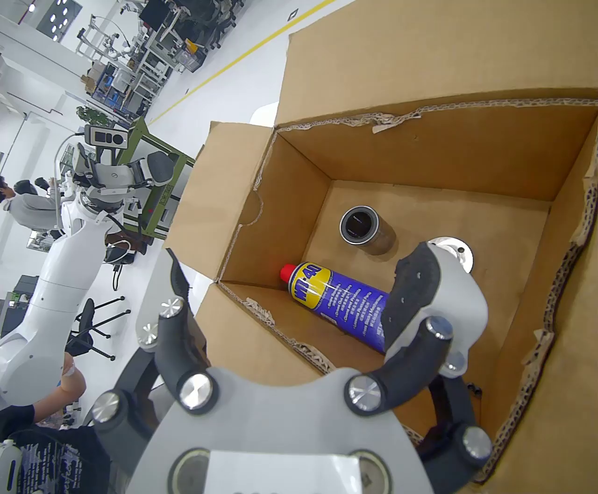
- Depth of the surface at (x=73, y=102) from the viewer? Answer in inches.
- The surface at (x=73, y=102) sits about 156.3 inches away.
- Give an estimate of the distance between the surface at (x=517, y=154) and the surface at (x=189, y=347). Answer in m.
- Best guess: 0.269 meters.
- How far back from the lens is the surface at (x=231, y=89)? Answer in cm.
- About 244.2 centimeters.
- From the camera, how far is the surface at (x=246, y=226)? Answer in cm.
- That's 31.3 centimeters.
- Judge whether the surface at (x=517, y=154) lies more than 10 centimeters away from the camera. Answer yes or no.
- yes
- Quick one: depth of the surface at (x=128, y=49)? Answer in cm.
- Roughly 377.3 centimeters from the viewpoint.
